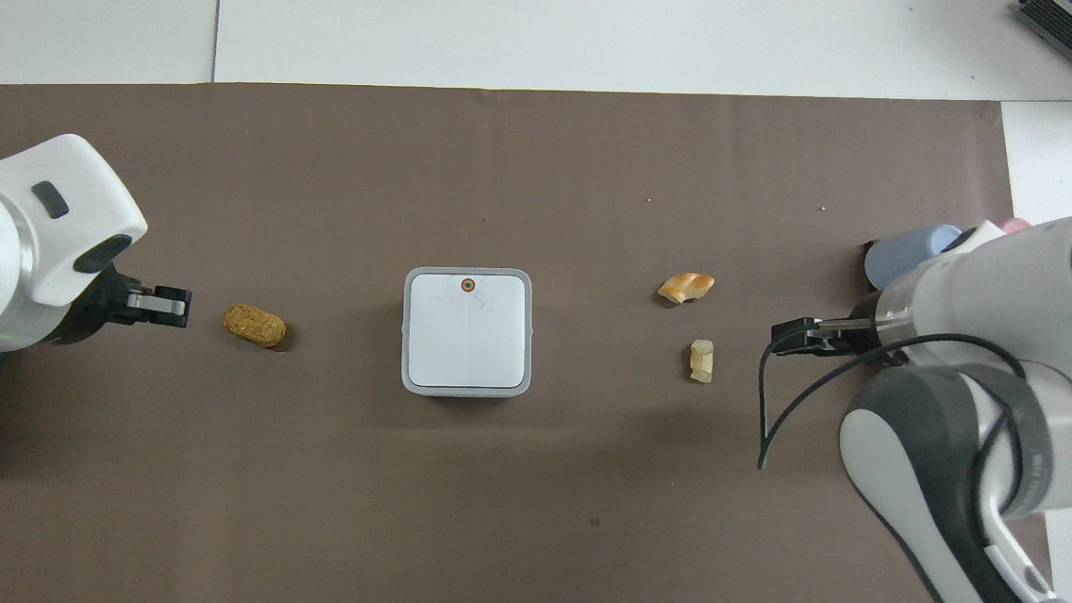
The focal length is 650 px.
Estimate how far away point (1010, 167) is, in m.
0.922
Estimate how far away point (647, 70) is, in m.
0.938
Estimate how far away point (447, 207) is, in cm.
90.1
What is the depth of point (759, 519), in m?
0.853
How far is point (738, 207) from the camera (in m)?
0.906
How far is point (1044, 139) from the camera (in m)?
0.927
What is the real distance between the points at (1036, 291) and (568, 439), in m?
0.536
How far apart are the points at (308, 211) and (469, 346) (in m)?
0.328
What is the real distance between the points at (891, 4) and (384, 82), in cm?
76.3
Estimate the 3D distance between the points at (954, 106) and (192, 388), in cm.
113.5
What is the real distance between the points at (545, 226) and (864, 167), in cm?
46.8
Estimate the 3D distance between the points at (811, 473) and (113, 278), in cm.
97.4
